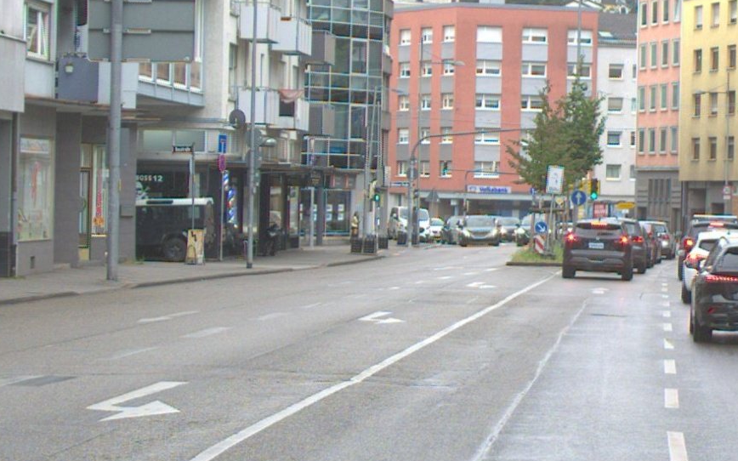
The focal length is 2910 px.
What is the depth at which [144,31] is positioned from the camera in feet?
220

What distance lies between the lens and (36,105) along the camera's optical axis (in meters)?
63.2

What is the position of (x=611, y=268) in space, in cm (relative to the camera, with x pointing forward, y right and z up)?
(7669, 641, -99)

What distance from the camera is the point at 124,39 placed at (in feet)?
221

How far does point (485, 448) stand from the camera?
20150 millimetres

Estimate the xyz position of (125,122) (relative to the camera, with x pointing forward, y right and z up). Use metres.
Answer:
(75.33, -6.30, 2.75)

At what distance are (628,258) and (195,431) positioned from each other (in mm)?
56496

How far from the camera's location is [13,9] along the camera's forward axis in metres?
61.8

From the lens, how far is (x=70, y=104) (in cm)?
6745

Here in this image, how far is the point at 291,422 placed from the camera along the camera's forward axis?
2166 cm

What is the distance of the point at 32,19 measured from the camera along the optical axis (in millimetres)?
63484

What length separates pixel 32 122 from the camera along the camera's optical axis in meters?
64.4

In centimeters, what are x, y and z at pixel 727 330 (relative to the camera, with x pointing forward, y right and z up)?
(3894, 480, -133)
